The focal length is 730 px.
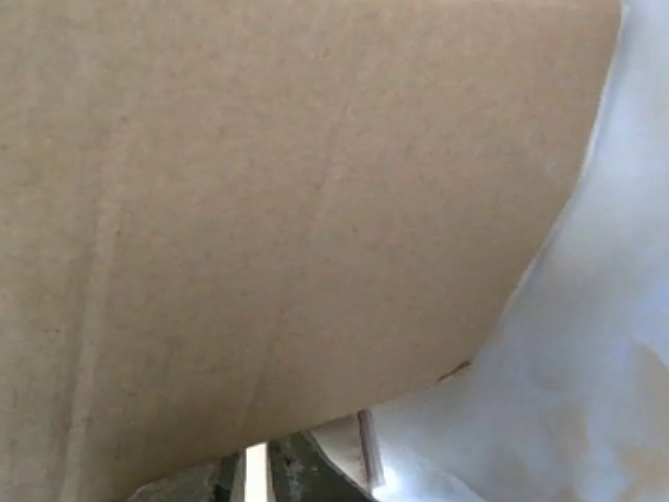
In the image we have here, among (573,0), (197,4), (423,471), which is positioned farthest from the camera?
(423,471)

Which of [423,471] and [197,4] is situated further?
[423,471]

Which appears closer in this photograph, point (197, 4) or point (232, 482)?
point (197, 4)

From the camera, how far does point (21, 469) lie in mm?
82

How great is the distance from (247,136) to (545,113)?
4.2cm

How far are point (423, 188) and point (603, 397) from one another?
0.044 m

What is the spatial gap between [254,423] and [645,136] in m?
0.065

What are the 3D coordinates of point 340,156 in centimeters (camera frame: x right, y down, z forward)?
(0.0, -1.0, 7.9)

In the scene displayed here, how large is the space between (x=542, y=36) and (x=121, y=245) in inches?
2.12

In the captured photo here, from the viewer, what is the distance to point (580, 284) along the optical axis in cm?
10.7

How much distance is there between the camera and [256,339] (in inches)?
3.59

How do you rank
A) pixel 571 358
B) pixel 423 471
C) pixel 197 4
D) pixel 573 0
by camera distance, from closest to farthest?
pixel 197 4, pixel 573 0, pixel 571 358, pixel 423 471

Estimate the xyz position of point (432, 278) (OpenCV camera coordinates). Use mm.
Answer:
(13, 4, 102)

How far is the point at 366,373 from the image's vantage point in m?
0.112

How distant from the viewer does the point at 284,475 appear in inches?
3.93

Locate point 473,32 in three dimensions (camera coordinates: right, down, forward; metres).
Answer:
(0.015, -0.023, 0.082)

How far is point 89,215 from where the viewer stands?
6.6 cm

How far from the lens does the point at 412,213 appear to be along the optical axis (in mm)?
91

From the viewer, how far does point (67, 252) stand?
6.7cm

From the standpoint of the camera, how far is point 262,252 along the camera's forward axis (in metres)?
0.081

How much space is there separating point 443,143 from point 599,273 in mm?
34
